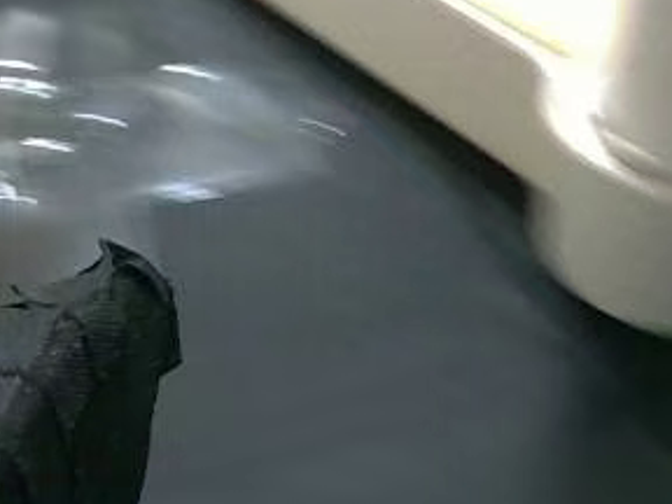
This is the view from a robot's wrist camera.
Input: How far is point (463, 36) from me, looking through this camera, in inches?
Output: Somewhere near 8.4 inches.
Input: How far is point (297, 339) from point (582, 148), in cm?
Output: I'd say 6.4 centimeters.
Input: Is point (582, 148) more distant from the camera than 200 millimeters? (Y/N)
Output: N
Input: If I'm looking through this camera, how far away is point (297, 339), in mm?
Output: I'd estimate 184 millimeters.
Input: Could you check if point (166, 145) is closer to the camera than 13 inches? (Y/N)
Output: Y
